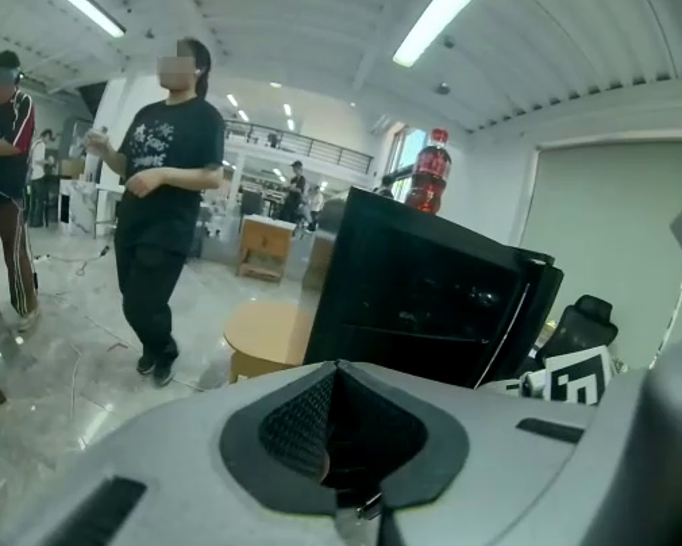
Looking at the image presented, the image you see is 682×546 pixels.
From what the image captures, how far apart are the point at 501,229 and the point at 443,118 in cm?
174.7

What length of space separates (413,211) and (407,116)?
2980mm

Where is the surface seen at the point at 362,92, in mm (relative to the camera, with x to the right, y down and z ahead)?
(314, -2319, 2089)

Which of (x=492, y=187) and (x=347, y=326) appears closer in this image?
(x=347, y=326)

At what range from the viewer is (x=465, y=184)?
100.27 inches

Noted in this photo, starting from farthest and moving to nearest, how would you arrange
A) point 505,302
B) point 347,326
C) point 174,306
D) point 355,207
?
point 174,306 → point 505,302 → point 347,326 → point 355,207

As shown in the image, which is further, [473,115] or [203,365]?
[473,115]

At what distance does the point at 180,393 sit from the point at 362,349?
3.749ft

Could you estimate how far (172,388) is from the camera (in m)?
0.811

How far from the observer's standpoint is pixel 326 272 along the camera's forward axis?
0.806 ft

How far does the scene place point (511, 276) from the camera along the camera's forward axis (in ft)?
1.041

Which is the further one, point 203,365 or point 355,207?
point 203,365

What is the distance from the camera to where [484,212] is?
2.240 metres

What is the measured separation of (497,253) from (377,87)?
2.976 metres

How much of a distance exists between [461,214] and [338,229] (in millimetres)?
3006

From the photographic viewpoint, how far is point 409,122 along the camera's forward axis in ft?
7.585

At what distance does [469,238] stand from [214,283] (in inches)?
94.60

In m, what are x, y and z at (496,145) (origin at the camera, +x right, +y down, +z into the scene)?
(2.028, -1.602, 2.010)

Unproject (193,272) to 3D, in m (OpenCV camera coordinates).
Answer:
(-1.758, 0.010, 2.108)

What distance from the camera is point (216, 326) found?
1.434 m

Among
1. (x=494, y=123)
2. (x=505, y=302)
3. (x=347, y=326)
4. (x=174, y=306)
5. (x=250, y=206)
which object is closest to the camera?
(x=347, y=326)

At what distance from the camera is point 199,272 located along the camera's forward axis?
7.061 ft

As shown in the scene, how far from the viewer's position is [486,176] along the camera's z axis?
2.198 m
